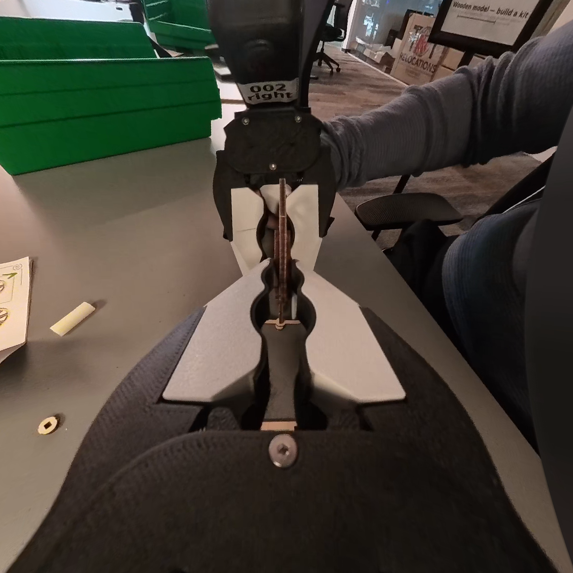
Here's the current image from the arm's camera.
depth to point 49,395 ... 0.154 metres
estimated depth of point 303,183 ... 0.183 metres
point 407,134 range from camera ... 0.285 metres
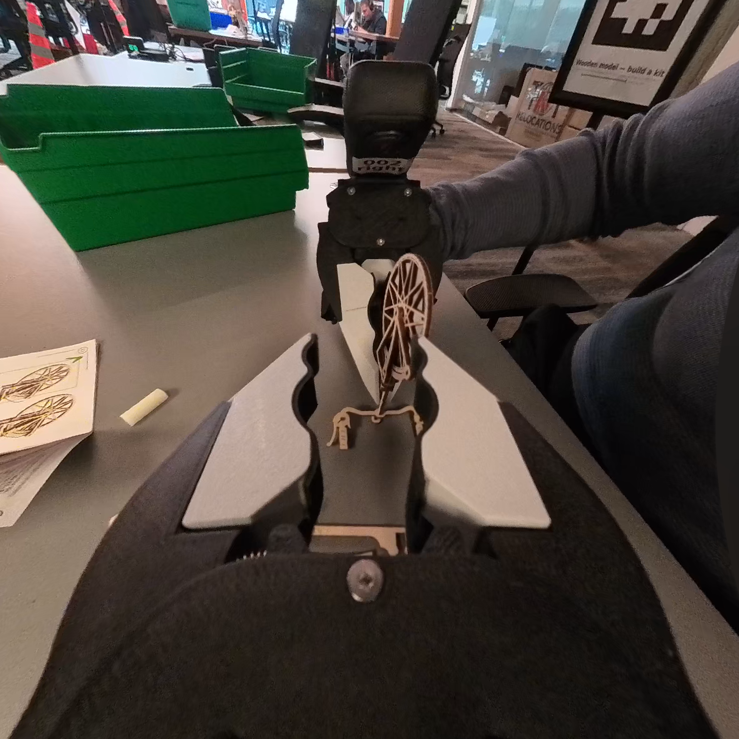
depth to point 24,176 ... 0.261 metres
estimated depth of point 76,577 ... 0.148 metres
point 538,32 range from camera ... 3.993 metres
